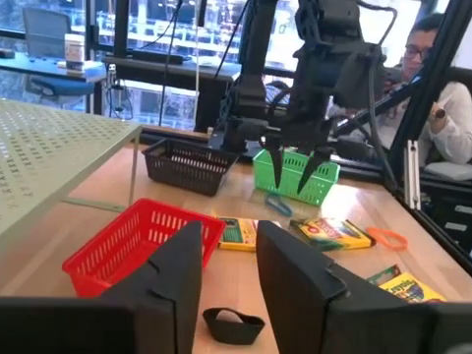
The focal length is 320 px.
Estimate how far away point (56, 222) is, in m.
0.426
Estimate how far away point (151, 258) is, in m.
0.076
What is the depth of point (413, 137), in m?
0.680
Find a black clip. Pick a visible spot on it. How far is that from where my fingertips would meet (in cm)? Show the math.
Where the fingertips would meet: at (228, 235), depth: about 11.0 cm
Black clip: at (233, 325), depth: about 28.8 cm
Ahead = object depth - fingertip depth = 28.8 - 11.0 = 17.8 cm
Right of the fingertips: about 2.2 cm
Down from the fingertips: about 11.3 cm
Straight-line distance = sqrt(ahead^2 + right^2 + down^2) = sqrt(17.8^2 + 2.2^2 + 11.3^2) = 21.2 cm
